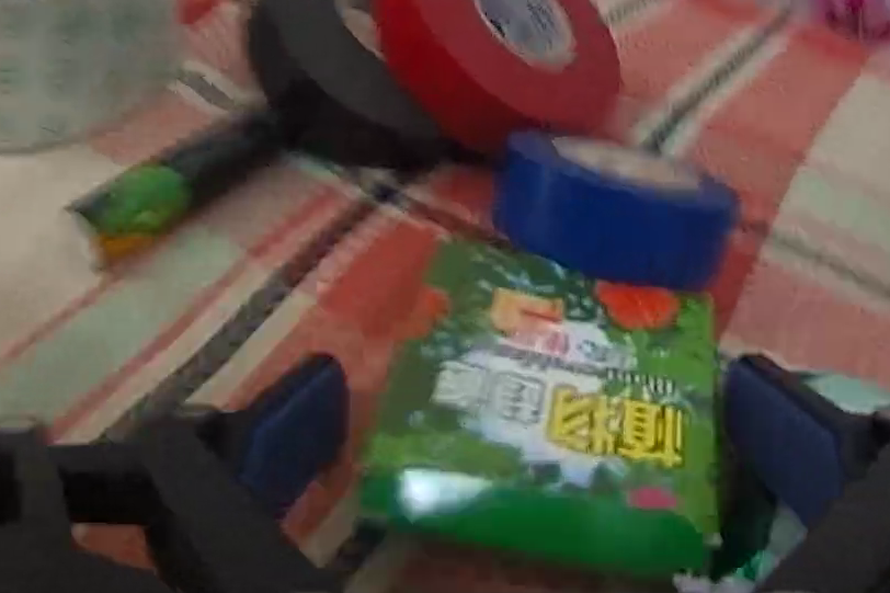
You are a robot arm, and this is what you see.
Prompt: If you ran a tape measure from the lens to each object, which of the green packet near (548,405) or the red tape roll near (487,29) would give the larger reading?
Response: the red tape roll

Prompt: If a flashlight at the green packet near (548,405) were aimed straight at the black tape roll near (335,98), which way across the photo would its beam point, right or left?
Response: left

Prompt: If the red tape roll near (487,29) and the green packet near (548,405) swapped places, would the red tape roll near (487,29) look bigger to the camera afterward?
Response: yes

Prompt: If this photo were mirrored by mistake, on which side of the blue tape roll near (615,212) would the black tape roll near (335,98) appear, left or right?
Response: right

